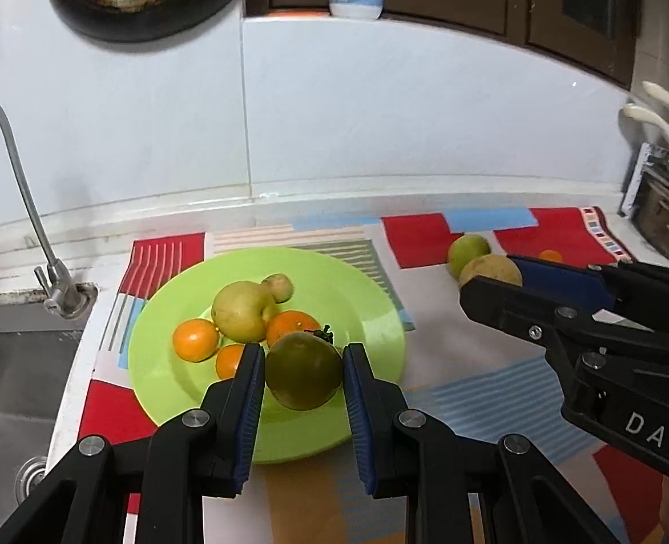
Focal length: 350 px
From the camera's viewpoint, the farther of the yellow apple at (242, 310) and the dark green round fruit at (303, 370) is the yellow apple.
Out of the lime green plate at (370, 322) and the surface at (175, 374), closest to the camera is the surface at (175, 374).
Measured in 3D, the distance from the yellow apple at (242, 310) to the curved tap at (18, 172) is two hundred forty-six millimetres.
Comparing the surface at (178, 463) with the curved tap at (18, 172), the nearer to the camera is the surface at (178, 463).
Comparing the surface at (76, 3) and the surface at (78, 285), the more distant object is the surface at (78, 285).
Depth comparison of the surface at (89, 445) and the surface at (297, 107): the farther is the surface at (297, 107).
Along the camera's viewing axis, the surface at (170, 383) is two hundred twenty-seven millimetres out.
